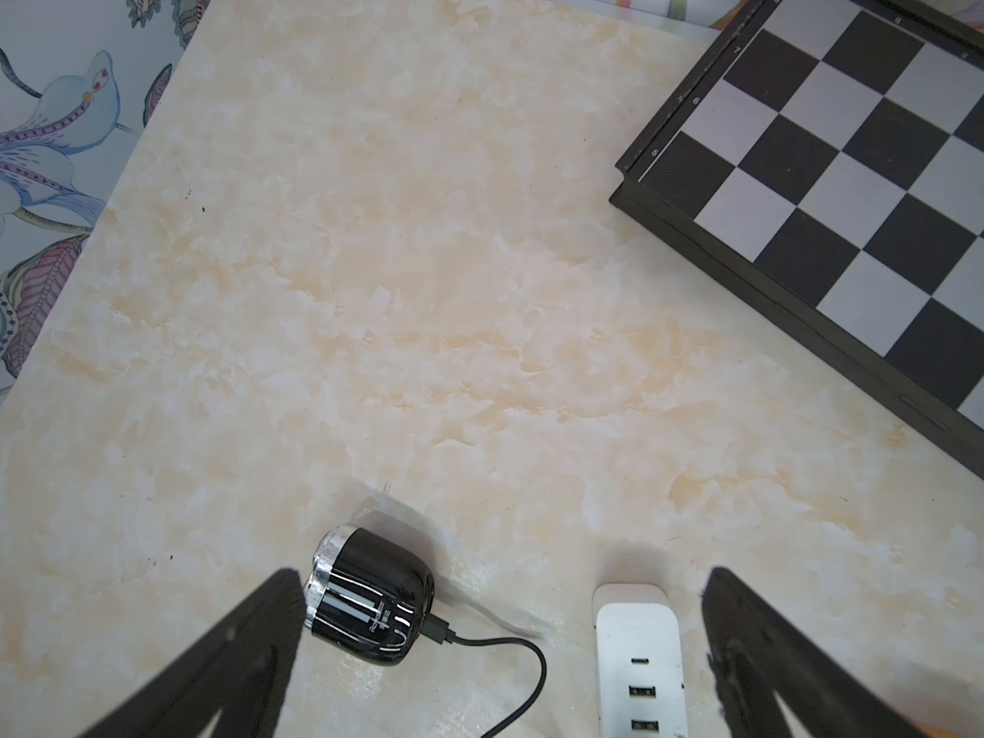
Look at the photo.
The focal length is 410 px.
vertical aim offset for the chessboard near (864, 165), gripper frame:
8 centimetres up
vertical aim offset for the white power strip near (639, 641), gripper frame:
12 centimetres down
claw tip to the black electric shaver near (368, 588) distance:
16 centimetres
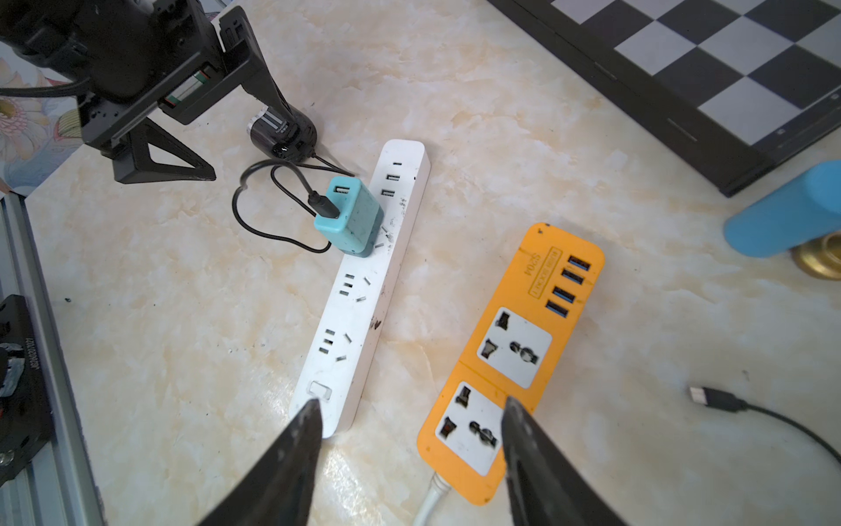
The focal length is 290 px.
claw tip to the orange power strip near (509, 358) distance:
10 centimetres
